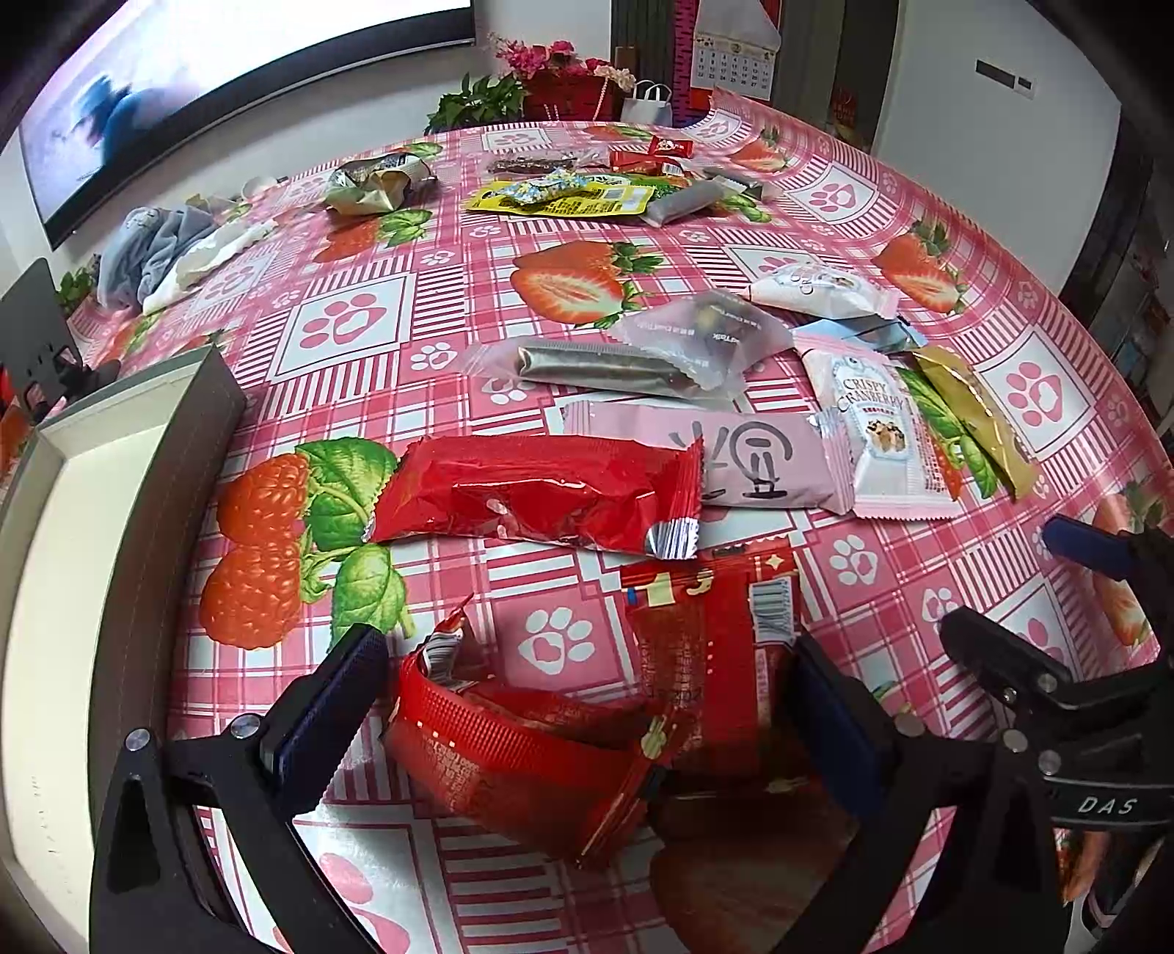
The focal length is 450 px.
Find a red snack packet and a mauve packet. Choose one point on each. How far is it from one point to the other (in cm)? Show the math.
Red snack packet: pixel (556, 488), depth ≈ 11.1 cm
Mauve packet: pixel (784, 461), depth ≈ 12.8 cm
Difference in the image plane ≈ 7.0 cm
Depth difference = 12.8 − 11.1 = 1.7 cm
Distance = √(difference in the image plane² + depth difference²) = √(7.0² + 1.7²) = 7.2 cm
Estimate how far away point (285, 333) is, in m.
0.190
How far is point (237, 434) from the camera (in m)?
0.153
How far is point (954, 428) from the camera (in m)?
0.157
